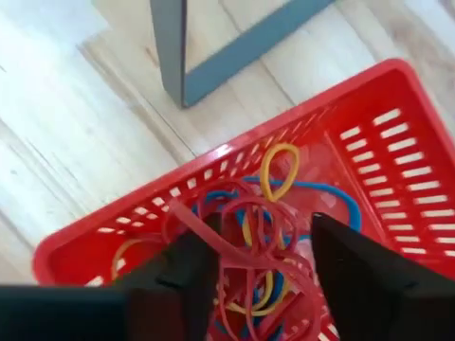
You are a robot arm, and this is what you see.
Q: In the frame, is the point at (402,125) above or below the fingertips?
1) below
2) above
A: 2
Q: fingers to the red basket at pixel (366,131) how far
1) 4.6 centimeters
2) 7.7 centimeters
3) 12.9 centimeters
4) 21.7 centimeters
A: 2
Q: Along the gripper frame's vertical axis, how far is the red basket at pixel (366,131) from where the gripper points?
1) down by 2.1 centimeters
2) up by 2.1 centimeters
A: 2
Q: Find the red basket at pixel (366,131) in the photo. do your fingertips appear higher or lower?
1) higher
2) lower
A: 2
